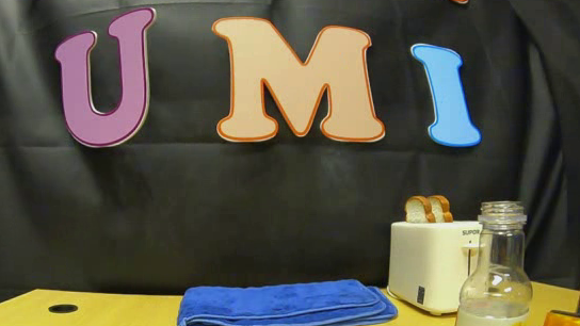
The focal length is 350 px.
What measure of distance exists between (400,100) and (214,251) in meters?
0.535

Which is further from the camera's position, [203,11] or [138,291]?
[203,11]

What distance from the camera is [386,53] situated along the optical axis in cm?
73.5

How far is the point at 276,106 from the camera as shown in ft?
2.158

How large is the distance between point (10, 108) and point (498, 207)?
0.834 metres

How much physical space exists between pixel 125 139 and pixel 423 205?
0.561 meters

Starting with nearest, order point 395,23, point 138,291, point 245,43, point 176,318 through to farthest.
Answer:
point 176,318
point 138,291
point 245,43
point 395,23

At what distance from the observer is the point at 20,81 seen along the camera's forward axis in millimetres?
566

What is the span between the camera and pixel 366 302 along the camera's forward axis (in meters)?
0.492

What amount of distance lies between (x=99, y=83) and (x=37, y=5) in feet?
1.225

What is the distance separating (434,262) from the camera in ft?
1.555

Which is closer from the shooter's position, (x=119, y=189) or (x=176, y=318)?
(x=176, y=318)

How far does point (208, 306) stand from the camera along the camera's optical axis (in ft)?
1.513

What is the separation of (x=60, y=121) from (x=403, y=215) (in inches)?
29.60

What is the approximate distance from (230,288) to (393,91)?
0.574 meters

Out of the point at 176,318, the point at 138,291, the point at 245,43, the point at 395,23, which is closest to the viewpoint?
the point at 176,318

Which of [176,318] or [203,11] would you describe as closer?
[176,318]

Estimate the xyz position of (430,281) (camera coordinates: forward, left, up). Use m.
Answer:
(0.472, -0.228, -0.194)

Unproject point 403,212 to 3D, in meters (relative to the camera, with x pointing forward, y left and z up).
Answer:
(0.685, -0.241, -0.107)

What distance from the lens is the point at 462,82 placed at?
756 mm

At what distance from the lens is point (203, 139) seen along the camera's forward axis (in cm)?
63.1

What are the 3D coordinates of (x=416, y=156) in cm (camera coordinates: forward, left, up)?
(70.6, -27.4, 2.6)

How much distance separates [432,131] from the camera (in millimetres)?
715
